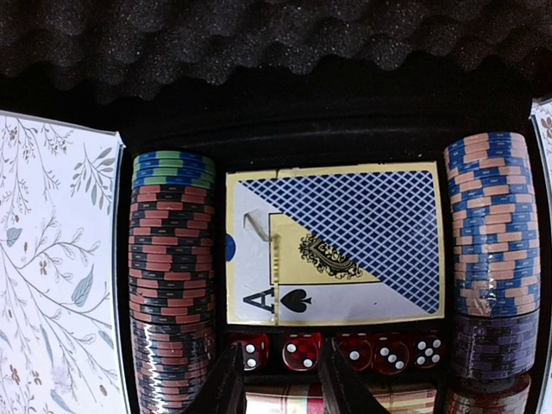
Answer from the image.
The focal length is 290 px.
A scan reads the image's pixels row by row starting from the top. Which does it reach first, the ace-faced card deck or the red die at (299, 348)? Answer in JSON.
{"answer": "the ace-faced card deck"}
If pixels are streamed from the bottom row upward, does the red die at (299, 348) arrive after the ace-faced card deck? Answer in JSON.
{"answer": "no"}
